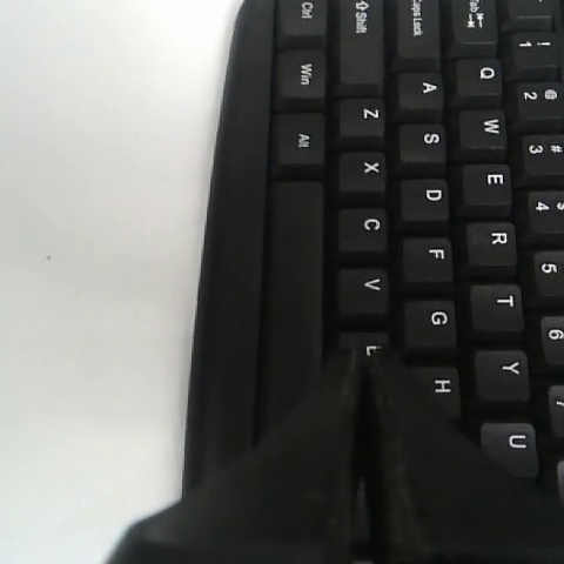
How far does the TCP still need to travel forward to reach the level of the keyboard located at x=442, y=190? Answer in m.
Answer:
0.070 meters
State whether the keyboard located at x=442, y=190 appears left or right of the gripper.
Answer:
right
